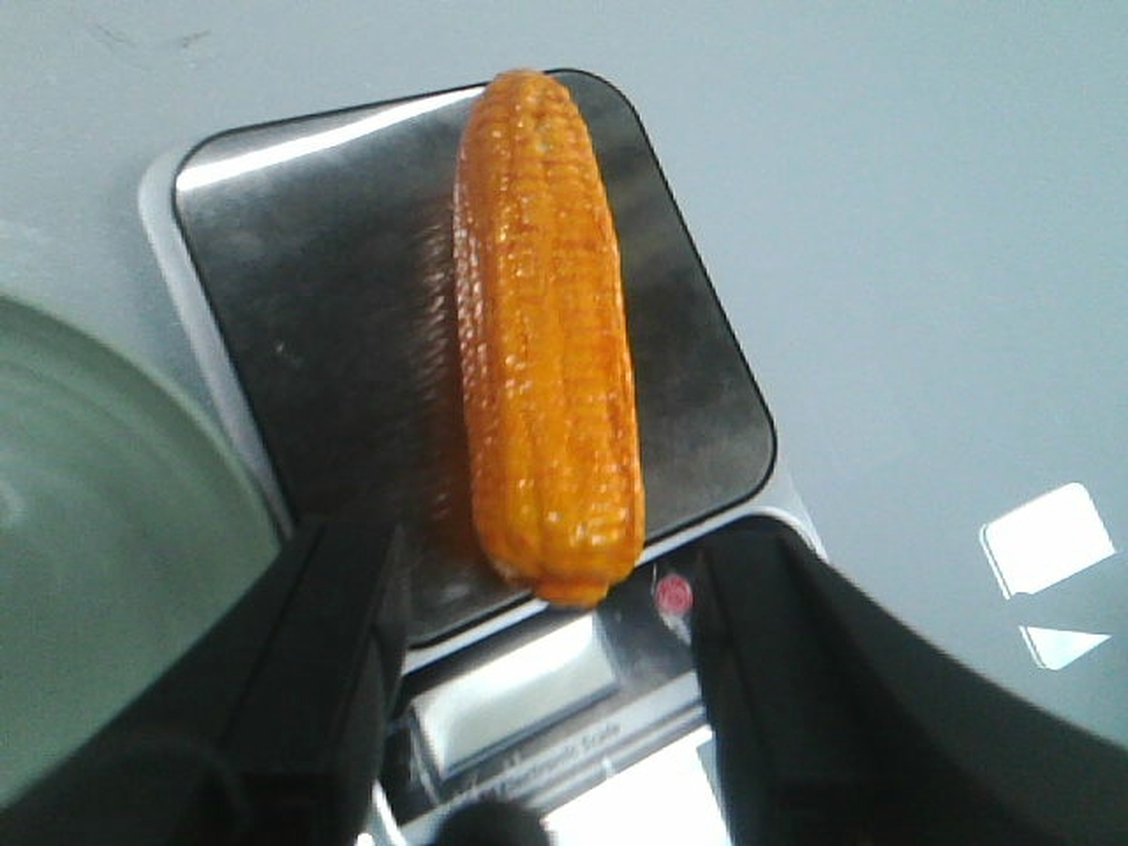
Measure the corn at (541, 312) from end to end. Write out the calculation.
Real span ≈ 13.1 cm
Edge pixels: (522, 72), (566, 604)
Span in pixels = sqrt((566 - 522)^2 + (604 - 72)^2) = 534 px
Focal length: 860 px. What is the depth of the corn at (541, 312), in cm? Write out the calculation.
Distance from the camera = focal length * real span / span in pixels = 860 * 13.1 / 534 = 21.1 cm
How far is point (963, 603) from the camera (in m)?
0.31
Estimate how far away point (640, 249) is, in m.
0.26
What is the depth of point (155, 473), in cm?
21.8
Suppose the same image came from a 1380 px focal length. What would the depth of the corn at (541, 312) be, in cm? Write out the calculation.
Distance from the camera = focal length * real span / span in pixels = 1380 * 13.1 / 534 = 33.9 cm
